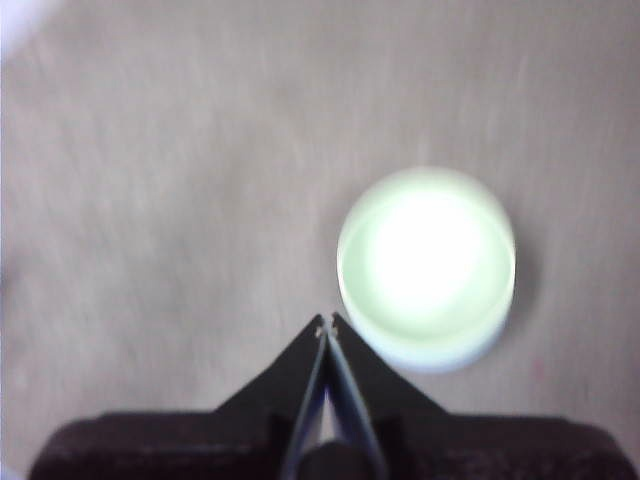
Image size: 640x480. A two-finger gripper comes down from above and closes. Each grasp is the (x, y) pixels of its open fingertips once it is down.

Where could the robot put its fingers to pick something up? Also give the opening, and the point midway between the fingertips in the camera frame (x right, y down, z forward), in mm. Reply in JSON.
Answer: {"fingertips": [[333, 322], [399, 287]], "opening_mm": 65, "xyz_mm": [34, 58, 390]}

